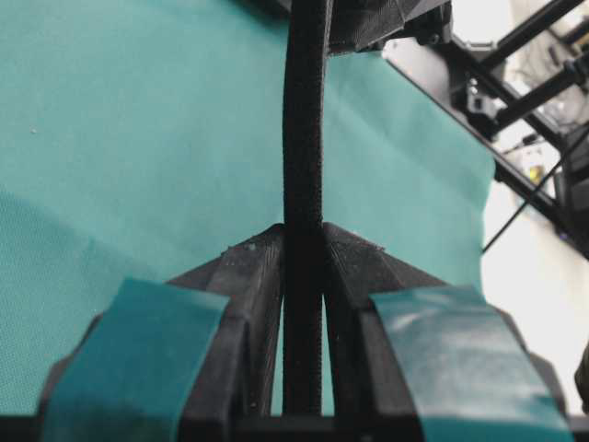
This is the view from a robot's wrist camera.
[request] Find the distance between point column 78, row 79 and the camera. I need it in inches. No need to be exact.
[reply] 15 in
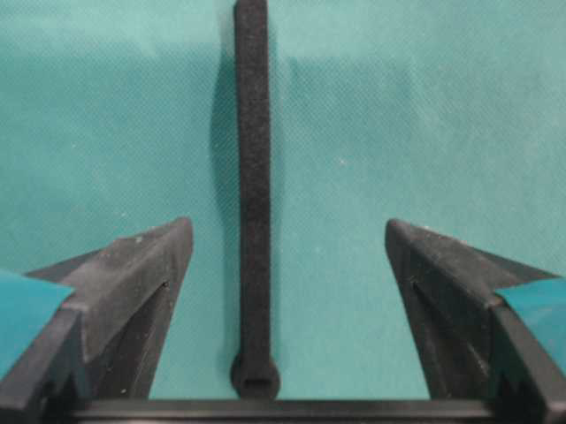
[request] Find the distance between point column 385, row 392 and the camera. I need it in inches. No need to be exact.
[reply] 8 in
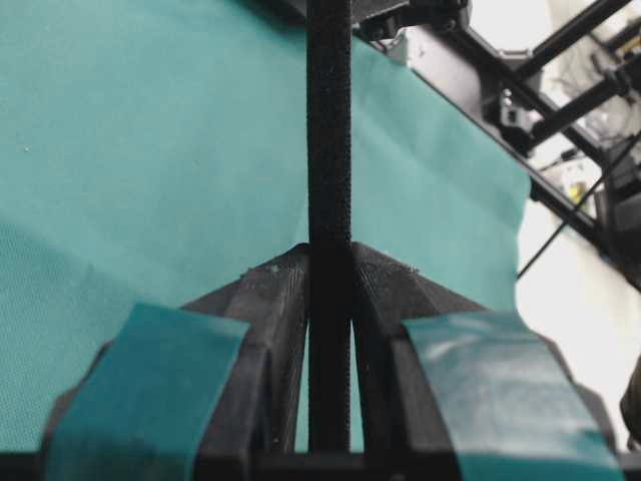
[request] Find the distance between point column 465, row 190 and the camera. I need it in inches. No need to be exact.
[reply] 24 in
